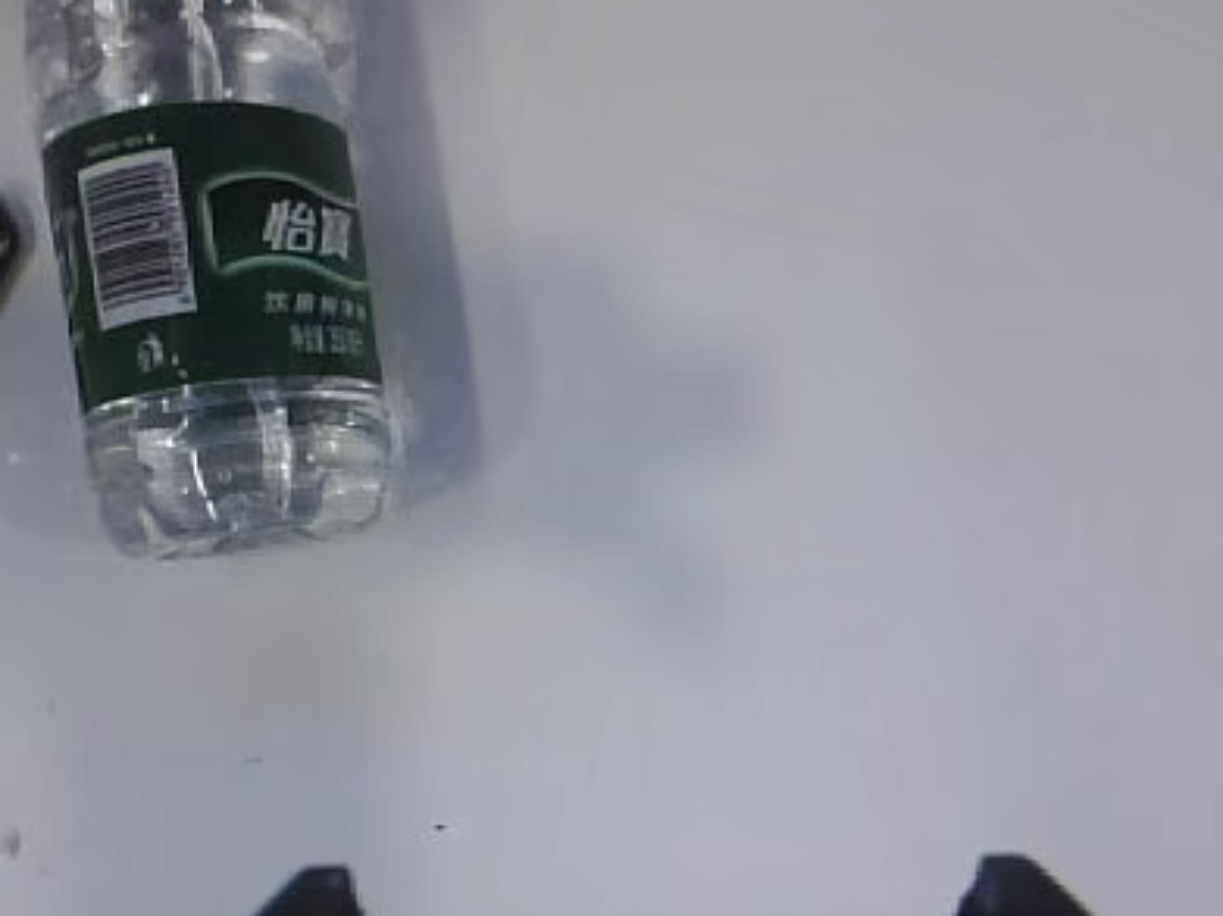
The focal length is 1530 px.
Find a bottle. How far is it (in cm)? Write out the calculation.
Position in the image: (186, 26)
Edge pixels: (55, 232), (353, 195)
Apparent size = √((353 − 55)² + (232 − 195)²) = 300 px
Real size ≈ 5.8 cm
Depth = focal length × real size / apparent size = 1530 × 5.8 / 300 = 29.6 cm
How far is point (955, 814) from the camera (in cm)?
35.6
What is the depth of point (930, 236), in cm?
35.7
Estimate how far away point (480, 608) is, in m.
0.353
